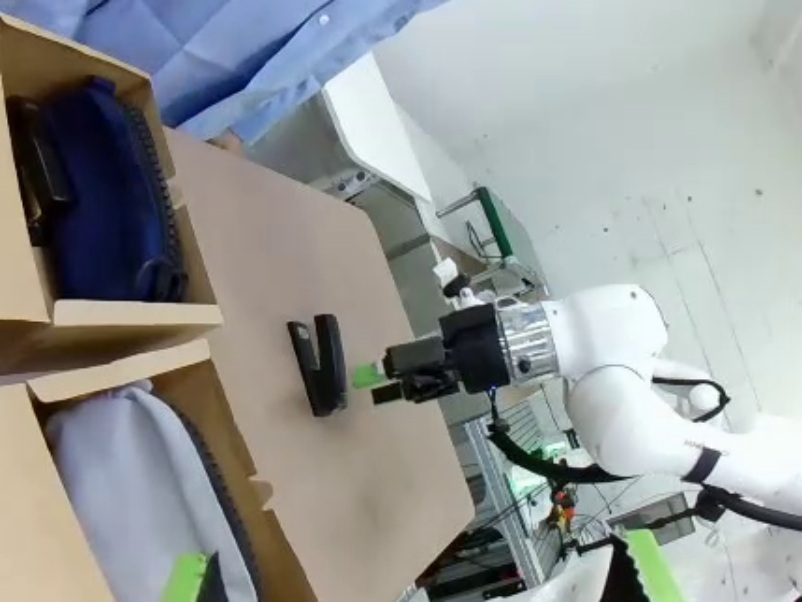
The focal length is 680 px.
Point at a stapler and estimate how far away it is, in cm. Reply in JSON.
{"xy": [324, 365], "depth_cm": 79.0}
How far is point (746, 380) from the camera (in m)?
2.990
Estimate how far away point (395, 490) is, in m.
0.915
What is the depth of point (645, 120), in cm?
312.0
